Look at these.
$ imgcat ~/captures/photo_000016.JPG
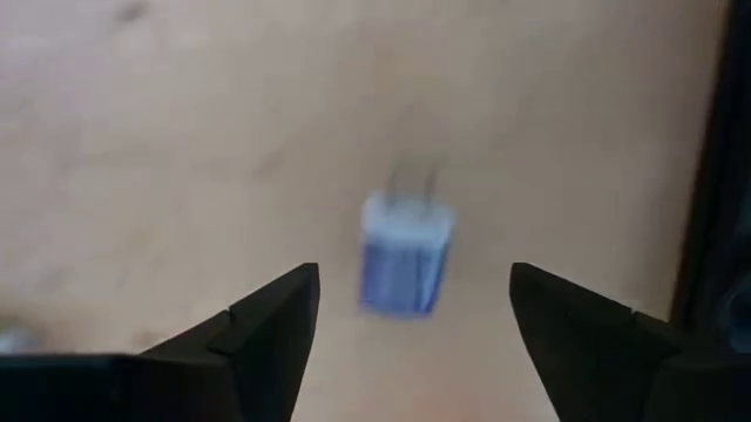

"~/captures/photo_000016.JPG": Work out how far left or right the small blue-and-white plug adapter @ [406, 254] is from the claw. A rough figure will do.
Left 1 millimetre.
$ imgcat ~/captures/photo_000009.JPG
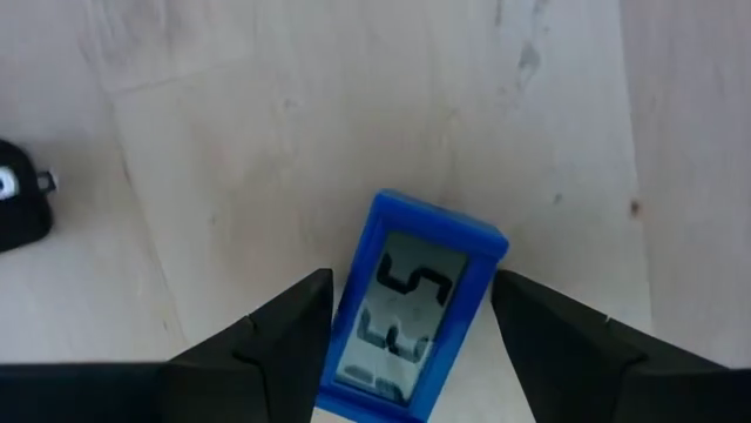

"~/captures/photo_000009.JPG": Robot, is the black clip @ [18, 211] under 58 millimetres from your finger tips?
Nope.
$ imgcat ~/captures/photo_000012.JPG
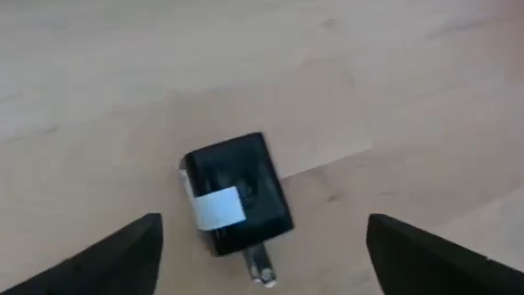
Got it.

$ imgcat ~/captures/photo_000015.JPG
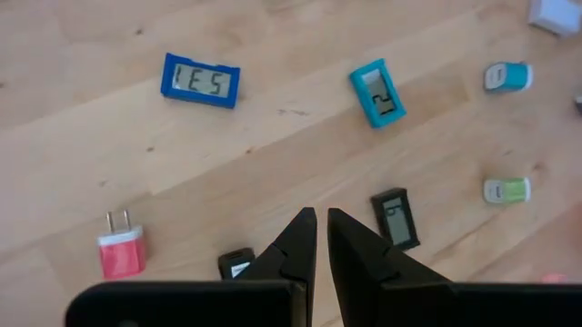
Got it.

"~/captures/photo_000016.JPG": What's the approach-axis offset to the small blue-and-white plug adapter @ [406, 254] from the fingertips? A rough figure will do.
15 millimetres.
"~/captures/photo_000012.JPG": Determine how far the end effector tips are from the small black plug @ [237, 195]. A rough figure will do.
19 millimetres.
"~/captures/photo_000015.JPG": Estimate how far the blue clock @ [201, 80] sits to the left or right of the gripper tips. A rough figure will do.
Left 89 millimetres.
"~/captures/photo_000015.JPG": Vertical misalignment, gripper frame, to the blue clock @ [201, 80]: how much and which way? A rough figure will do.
Up 39 millimetres.
